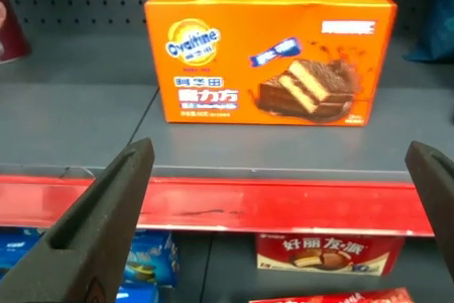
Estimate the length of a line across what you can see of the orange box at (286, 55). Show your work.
True size ≈ 17.1 cm
Endpoints: (153, 53), (382, 58)
Apparent size = √((382 - 153)² + (58 - 53)²) = 229 px
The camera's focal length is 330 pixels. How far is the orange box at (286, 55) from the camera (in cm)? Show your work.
Depth = focal length · true size / apparent size = 330 · 17.1 / 229 = 24.6 cm
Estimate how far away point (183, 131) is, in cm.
28.1
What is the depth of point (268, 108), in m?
0.28
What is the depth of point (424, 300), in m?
0.58
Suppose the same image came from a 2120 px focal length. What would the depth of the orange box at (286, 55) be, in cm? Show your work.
Depth = focal length · true size / apparent size = 2120 · 17.1 / 229 = 158.3 cm
